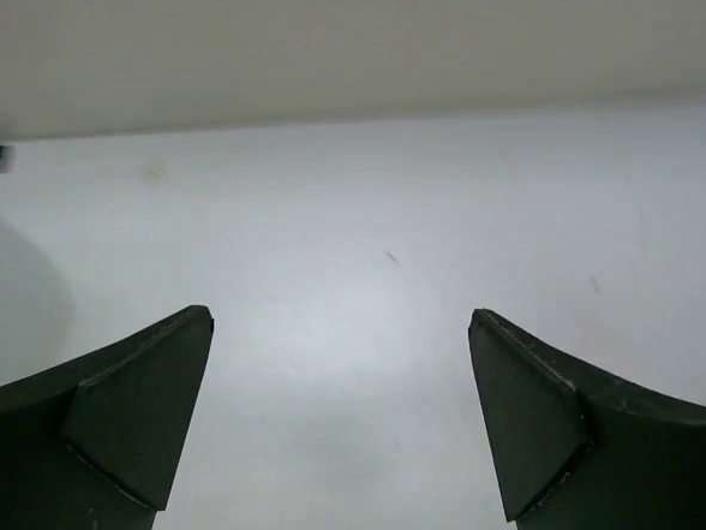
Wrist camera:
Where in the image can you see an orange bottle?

No orange bottle in view.

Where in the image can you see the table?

376,213

